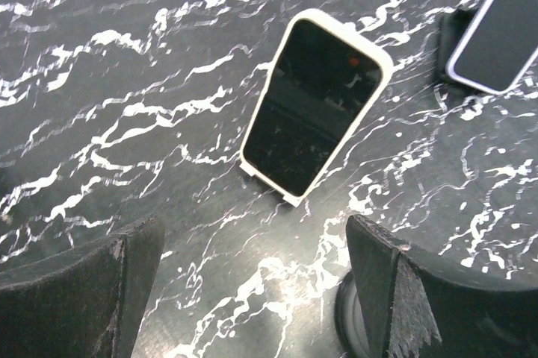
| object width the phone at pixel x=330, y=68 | 0.075 m. |
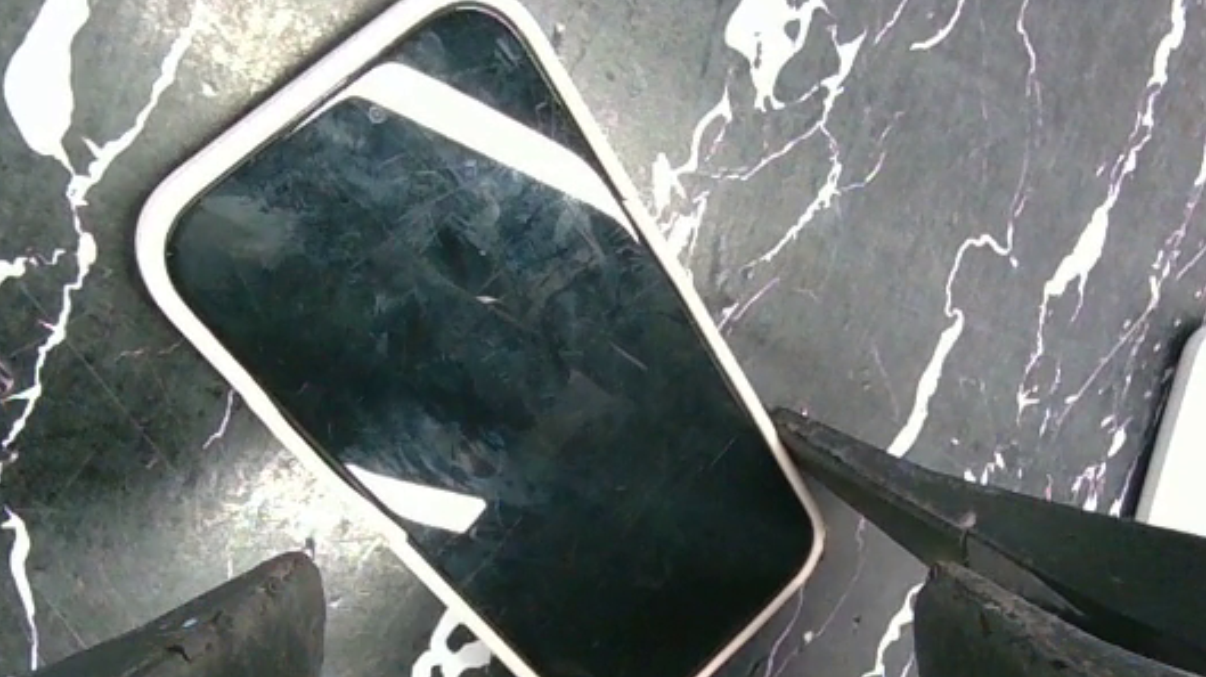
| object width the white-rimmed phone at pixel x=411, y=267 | 0.076 m. |
